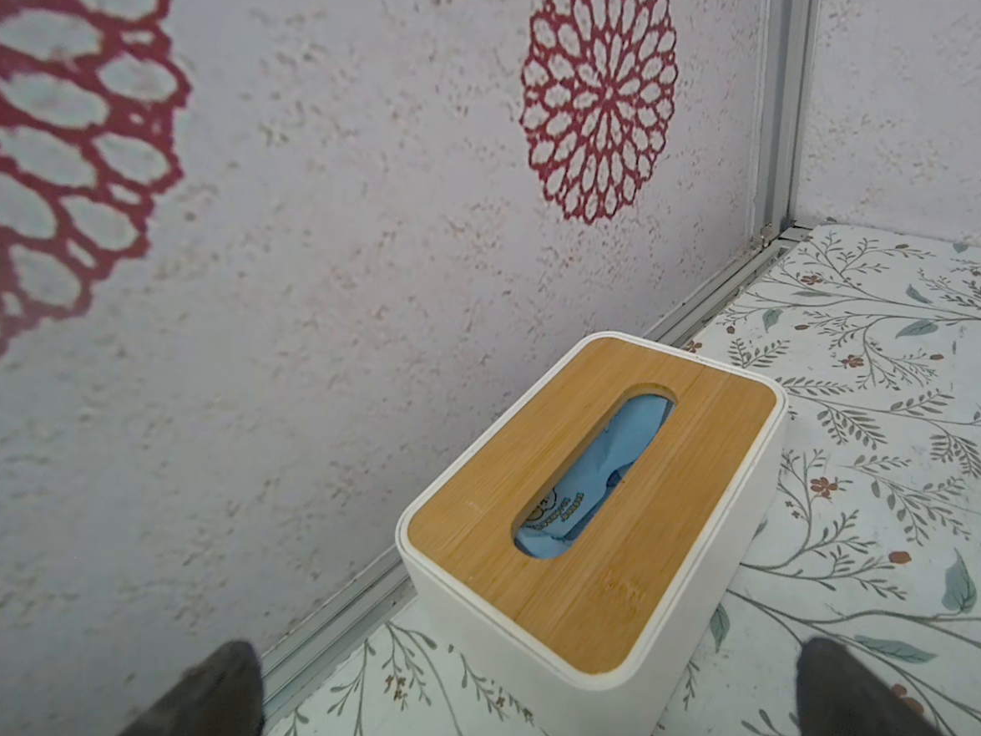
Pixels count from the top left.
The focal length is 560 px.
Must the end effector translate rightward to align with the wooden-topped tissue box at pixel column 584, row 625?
Yes.
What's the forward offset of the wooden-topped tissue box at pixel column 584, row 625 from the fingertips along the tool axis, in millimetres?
80 millimetres.
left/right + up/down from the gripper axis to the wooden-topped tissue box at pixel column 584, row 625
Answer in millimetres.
Right: 20 millimetres, then down: 89 millimetres.
